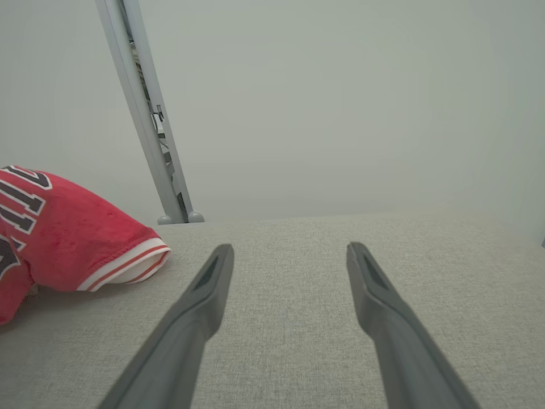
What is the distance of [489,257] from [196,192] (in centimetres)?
59.3

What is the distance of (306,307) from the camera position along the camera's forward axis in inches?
9.65

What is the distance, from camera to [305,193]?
2.208 ft

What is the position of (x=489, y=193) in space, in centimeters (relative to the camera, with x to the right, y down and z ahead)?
(51.0, -2.6, 62.9)

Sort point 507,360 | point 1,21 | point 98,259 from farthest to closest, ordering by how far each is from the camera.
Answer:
1. point 1,21
2. point 98,259
3. point 507,360

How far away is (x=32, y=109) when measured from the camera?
0.599 meters

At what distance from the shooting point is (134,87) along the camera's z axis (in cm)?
57.6

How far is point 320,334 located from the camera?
0.717 feet

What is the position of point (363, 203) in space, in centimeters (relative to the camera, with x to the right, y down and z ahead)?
(22.1, -0.3, 67.1)

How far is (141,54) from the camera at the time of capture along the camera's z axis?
1.797ft

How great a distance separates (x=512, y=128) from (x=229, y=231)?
2.037ft

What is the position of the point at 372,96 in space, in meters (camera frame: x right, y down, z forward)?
(0.202, -0.218, 0.554)

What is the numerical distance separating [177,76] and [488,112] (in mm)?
637

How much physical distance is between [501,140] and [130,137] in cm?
80.5

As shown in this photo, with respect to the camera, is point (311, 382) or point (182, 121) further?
point (182, 121)

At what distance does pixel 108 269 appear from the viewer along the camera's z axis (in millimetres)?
260

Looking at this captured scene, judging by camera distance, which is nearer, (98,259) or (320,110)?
(98,259)

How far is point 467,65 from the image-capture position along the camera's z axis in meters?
0.510

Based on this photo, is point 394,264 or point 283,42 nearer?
point 394,264

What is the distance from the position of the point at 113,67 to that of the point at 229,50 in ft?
0.764

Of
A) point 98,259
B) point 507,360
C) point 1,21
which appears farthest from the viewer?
point 1,21

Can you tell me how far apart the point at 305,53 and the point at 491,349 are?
0.526 metres

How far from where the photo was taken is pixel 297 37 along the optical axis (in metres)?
0.518
